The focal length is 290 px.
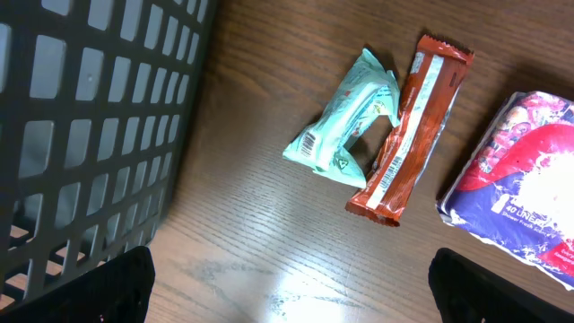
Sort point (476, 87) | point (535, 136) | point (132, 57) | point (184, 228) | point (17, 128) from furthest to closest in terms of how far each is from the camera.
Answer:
point (184, 228)
point (476, 87)
point (535, 136)
point (132, 57)
point (17, 128)

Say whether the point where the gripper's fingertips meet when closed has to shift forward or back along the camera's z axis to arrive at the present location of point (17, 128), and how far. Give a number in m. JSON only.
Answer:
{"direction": "forward", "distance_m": 0.019}

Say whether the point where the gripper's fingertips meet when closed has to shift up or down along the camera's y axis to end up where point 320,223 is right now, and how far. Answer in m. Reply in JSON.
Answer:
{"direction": "down", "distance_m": 0.032}

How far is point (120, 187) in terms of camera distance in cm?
20.3

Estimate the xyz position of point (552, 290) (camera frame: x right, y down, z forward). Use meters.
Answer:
(0.256, 0.125, 0.282)

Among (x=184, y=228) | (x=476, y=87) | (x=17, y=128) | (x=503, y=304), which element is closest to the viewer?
(x=503, y=304)

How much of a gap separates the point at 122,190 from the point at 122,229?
0.036 metres

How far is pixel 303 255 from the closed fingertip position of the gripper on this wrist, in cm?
23.2

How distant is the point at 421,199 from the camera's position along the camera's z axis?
0.289 meters

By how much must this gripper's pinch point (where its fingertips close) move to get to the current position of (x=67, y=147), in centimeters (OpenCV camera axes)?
(-10.9, -4.1, 4.8)

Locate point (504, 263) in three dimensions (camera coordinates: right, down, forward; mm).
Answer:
(213, 100, 285)

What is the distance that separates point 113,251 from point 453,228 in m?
0.305

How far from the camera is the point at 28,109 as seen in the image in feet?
0.379

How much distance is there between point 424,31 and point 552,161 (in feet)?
0.489

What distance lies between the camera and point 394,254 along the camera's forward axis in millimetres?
301

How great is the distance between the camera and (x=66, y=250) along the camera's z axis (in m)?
0.171

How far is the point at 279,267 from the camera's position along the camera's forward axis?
0.323m

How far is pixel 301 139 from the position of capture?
26.8 cm

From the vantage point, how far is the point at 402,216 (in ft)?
0.966

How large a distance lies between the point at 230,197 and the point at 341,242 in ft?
0.420

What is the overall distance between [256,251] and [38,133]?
26.6 cm

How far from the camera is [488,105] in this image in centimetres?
26.8

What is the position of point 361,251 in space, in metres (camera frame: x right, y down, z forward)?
(0.076, 0.094, 0.306)

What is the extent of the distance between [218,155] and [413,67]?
0.690 ft

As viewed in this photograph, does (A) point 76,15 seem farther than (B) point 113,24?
No

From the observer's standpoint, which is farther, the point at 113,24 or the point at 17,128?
the point at 113,24
